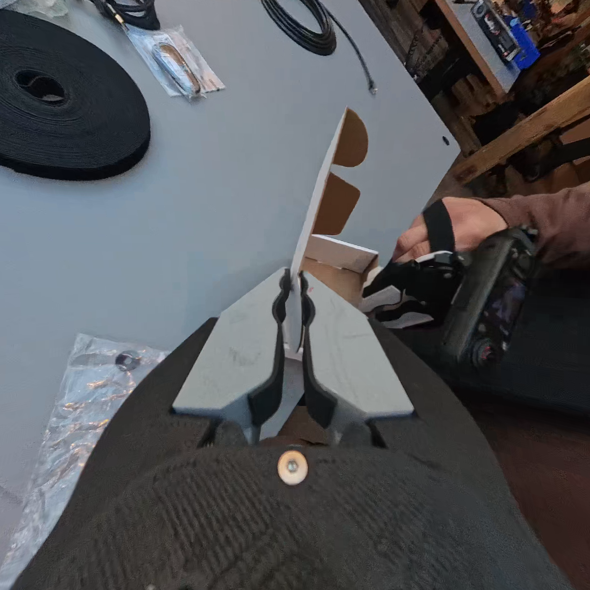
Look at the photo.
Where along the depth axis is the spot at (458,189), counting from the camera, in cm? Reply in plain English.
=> Roughly 254.6 cm.
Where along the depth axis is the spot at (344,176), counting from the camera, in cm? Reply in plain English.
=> Roughly 49.3 cm.
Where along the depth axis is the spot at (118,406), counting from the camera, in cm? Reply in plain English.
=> Roughly 23.2 cm.
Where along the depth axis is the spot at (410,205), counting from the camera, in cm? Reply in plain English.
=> Roughly 59.0 cm.
